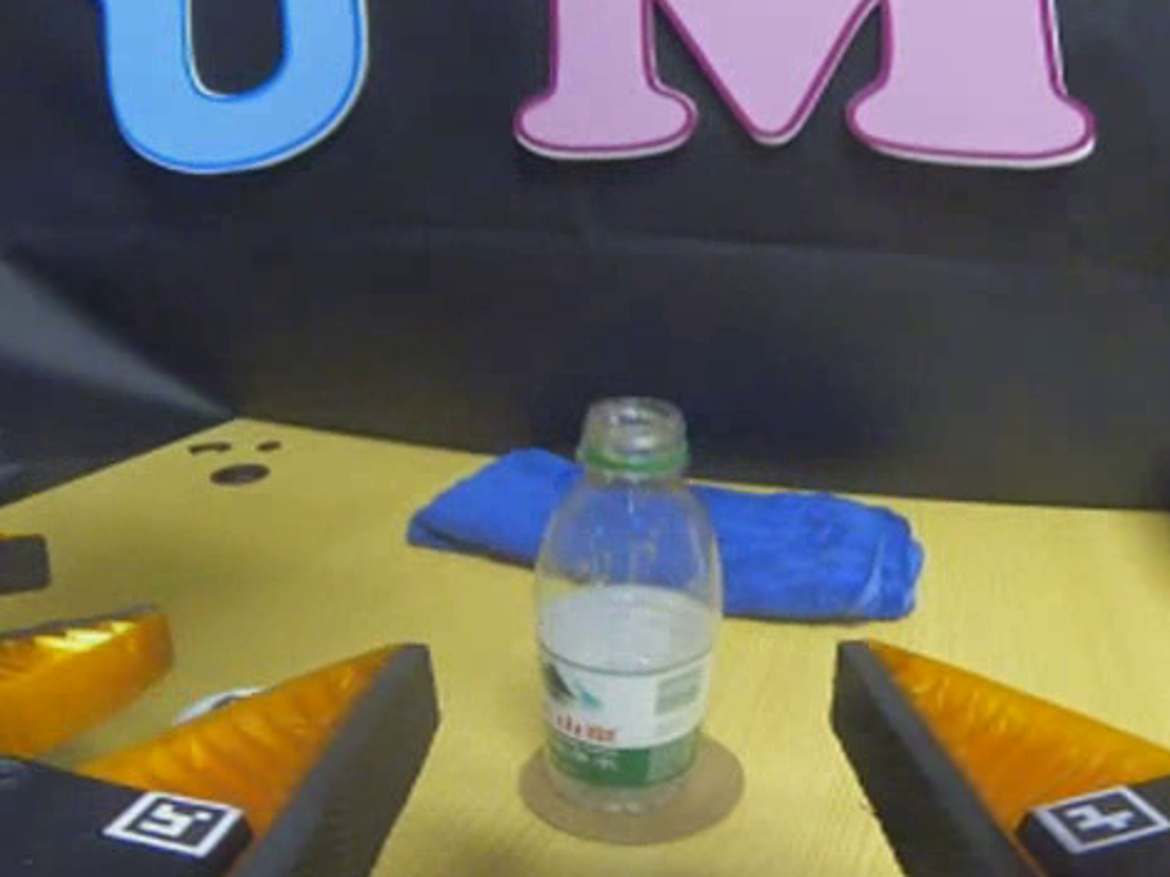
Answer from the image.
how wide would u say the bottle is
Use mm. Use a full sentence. In reality, the bottle is 56 mm wide.
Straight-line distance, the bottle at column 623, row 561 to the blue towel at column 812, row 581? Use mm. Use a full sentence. The bottle at column 623, row 561 and the blue towel at column 812, row 581 are 229 mm apart.
